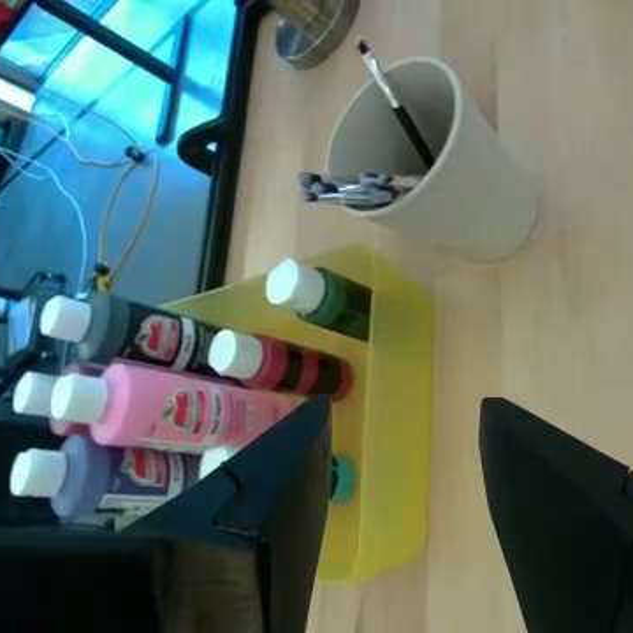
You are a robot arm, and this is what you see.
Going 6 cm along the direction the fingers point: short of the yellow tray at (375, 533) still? yes
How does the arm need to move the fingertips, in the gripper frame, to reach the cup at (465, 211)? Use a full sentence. The gripper-frame move from the fingertips to the cup is 5 cm to the right, 1 cm up and 19 cm forward.
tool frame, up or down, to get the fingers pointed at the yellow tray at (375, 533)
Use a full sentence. For pointing at the yellow tray at (375, 533), the required vertical shift in the gripper's frame is down.
